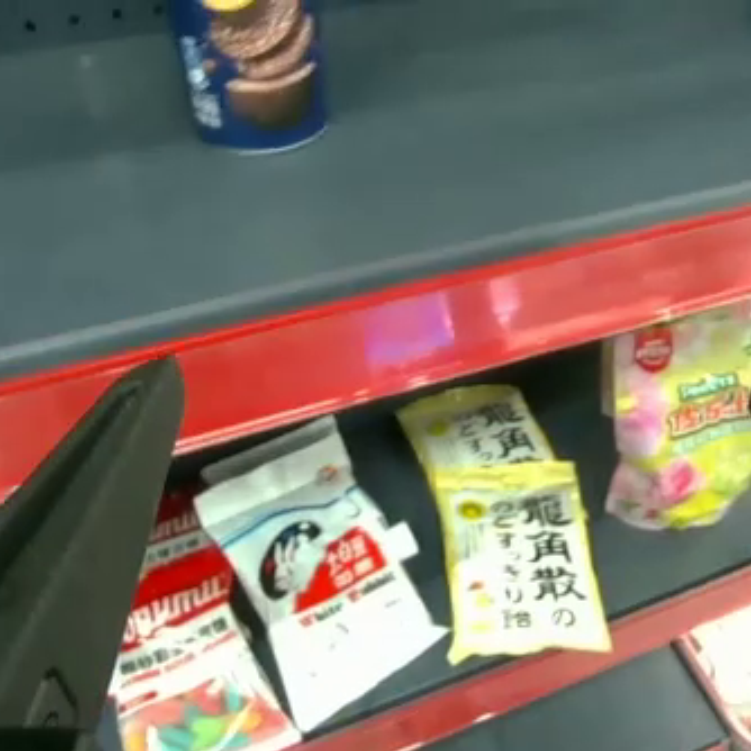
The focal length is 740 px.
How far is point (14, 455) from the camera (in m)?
0.247
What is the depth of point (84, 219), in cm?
30.8
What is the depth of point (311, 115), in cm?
34.1
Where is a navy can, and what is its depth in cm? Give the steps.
Position in the image: (250, 57)
Edges: (188, 78), (320, 67)
Size in the image = √((320 - 188)² + (78 - 67)²) = 132 px
True size ≈ 6.1 cm
Distance from the camera = focal length × true size / size in the image = 740 × 6.1 / 132 = 34.2 cm
